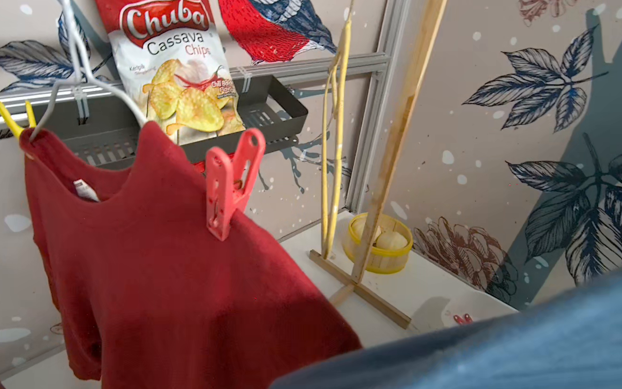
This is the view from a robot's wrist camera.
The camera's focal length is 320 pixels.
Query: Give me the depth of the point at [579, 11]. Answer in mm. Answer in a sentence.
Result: The distance between the lens and the point at [579, 11] is 664 millimeters.
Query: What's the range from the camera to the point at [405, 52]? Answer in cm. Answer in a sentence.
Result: The point at [405, 52] is at a depth of 88.3 centimeters.
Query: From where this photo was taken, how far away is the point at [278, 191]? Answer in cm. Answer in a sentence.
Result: From where the picture was taken, the point at [278, 191] is about 87.3 centimeters away.
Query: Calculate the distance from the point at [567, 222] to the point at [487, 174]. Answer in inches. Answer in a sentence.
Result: Measured point to point, the point at [567, 222] and the point at [487, 174] are 6.7 inches apart.
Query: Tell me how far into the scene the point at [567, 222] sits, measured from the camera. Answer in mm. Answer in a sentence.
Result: The distance between the lens and the point at [567, 222] is 748 millimeters.
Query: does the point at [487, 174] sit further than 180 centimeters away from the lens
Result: No.
